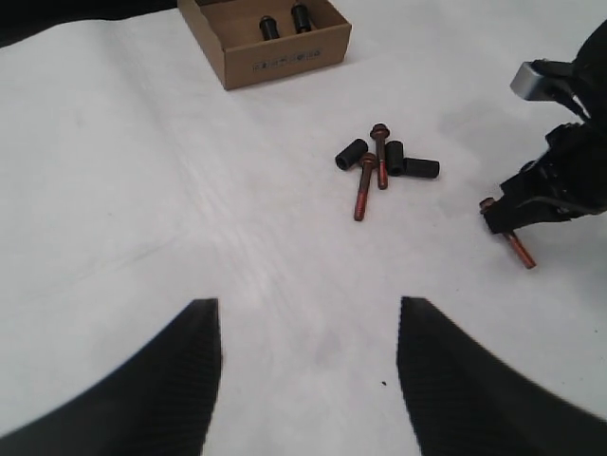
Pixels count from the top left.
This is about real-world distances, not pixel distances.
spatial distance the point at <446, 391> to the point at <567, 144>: 298 mm
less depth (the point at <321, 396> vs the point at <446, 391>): the point at <446, 391>
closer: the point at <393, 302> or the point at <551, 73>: the point at <551, 73>
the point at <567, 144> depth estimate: 328 mm
